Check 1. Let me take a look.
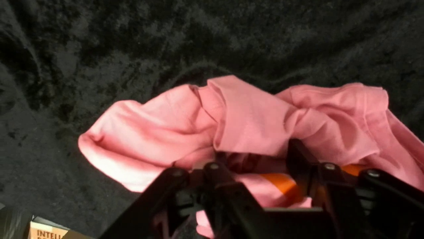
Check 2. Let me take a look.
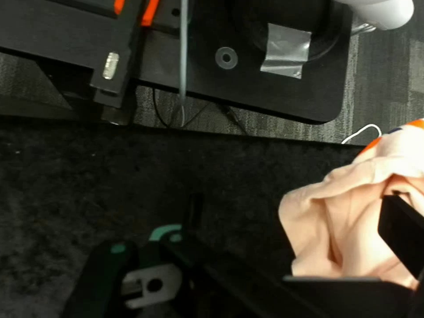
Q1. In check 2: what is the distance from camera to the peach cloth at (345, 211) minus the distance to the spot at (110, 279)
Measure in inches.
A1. 4.8

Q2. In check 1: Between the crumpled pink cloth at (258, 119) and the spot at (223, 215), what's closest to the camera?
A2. spot at (223, 215)

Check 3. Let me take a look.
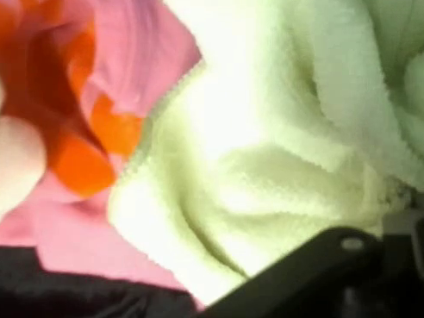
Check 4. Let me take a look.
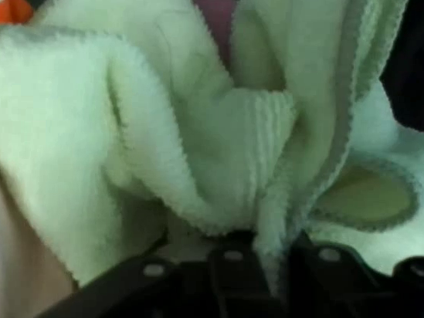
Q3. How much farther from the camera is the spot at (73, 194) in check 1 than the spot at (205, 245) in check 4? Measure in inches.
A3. 3.5

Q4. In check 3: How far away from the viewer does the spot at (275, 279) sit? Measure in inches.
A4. 4.4

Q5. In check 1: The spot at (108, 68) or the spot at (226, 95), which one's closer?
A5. spot at (226, 95)

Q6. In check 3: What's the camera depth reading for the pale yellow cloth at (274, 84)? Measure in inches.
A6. 5.5

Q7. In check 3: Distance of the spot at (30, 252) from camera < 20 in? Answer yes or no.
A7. Yes.

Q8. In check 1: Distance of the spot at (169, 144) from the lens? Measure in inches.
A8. 6.8

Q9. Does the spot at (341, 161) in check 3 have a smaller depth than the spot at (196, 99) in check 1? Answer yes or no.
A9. Yes.

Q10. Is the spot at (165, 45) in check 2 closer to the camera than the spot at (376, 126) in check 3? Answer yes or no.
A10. No.

